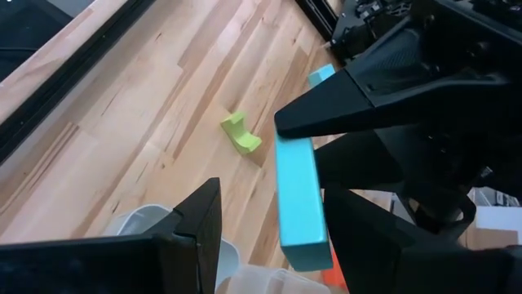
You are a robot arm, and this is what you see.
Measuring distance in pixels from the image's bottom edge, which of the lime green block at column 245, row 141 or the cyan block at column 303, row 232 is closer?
the cyan block
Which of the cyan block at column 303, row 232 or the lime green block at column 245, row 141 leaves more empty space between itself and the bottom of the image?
the lime green block
